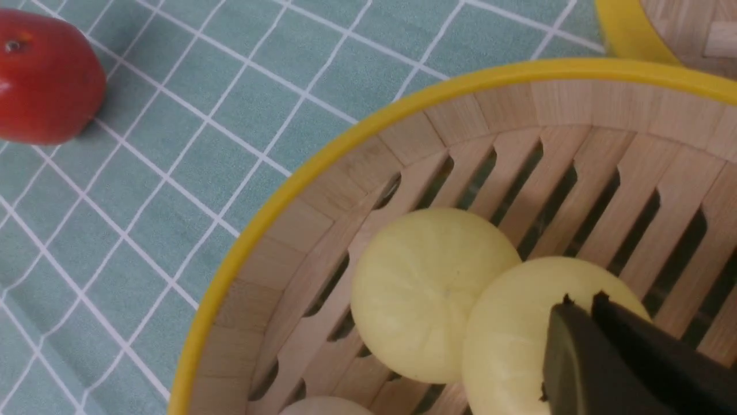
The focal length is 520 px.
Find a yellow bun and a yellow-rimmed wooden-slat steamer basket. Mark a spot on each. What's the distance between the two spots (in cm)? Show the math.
Yellow bun: pixel (436, 255), depth ≈ 15.5 cm
Yellow-rimmed wooden-slat steamer basket: pixel (579, 147), depth ≈ 18.2 cm
Difference across the image ≈ 6.4 cm
Depth difference = 18.2 − 15.5 = 2.7 cm
Straight-line distance = √(difference across the image² + depth difference²) = √(6.4² + 2.7²) = 6.9 cm
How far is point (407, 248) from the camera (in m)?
0.16
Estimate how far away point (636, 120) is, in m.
0.17
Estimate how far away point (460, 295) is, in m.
0.15
